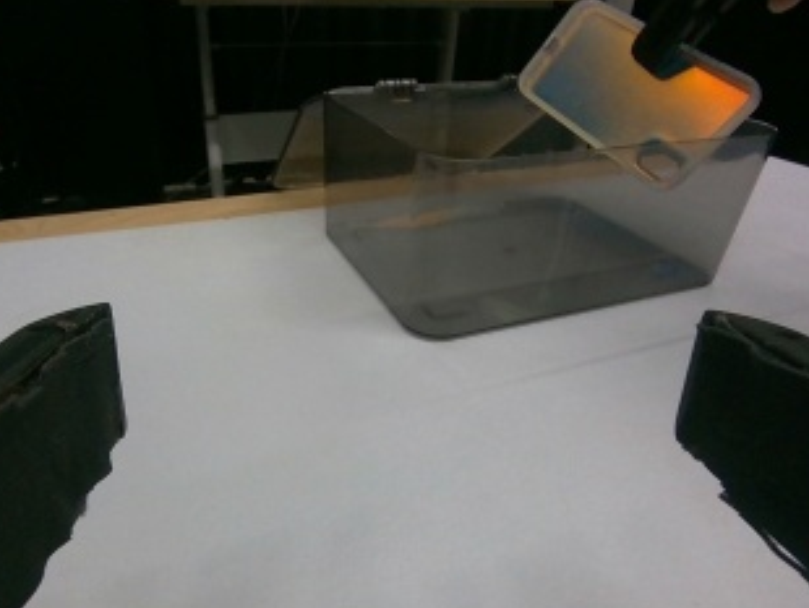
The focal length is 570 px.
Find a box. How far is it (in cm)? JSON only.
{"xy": [499, 230], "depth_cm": 27.5}
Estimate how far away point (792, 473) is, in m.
0.070
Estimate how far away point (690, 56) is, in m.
0.339
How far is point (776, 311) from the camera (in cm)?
33.7
